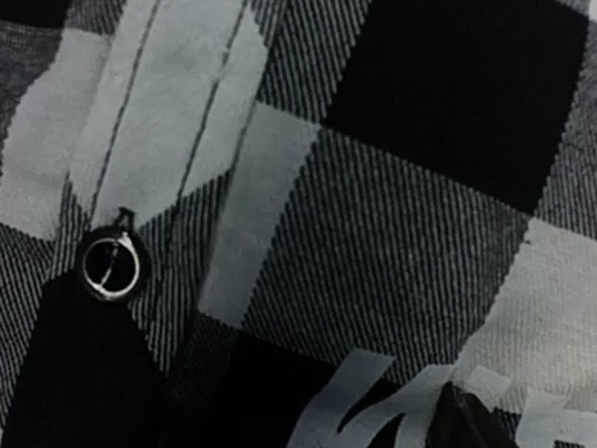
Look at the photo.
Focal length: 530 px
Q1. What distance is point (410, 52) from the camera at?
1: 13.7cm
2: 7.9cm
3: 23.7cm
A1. 2: 7.9cm

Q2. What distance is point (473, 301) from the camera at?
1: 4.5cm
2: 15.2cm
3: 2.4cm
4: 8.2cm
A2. 4: 8.2cm

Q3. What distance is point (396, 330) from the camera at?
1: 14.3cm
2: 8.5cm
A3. 2: 8.5cm

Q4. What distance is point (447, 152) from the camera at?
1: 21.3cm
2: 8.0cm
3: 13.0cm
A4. 2: 8.0cm

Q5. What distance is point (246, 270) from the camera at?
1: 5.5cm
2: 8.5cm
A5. 2: 8.5cm

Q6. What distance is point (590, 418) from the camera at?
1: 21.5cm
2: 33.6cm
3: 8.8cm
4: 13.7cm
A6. 3: 8.8cm

